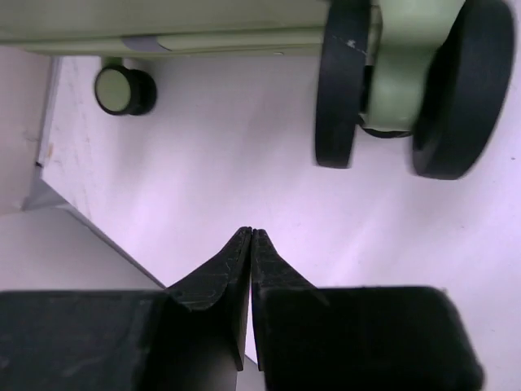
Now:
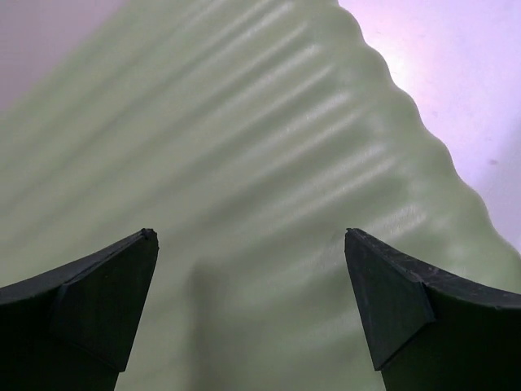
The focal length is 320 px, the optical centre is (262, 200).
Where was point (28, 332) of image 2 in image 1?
on the gripper
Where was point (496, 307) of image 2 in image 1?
on the gripper
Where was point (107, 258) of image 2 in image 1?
on the gripper
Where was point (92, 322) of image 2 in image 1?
on the gripper
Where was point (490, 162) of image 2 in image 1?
out of view
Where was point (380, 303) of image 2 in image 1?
on the gripper
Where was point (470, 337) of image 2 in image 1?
on the gripper
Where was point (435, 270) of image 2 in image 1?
on the gripper
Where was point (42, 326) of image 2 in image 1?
on the gripper
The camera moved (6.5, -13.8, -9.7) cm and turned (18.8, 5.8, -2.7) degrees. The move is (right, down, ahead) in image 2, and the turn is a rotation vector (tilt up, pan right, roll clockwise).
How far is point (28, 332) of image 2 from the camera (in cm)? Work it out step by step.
Same point in image 1: it moves with the camera, so can't triangulate
Depth ≈ 6.9 cm
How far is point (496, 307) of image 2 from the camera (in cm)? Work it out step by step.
Same point in image 1: it moves with the camera, so can't triangulate
Depth ≈ 5.4 cm
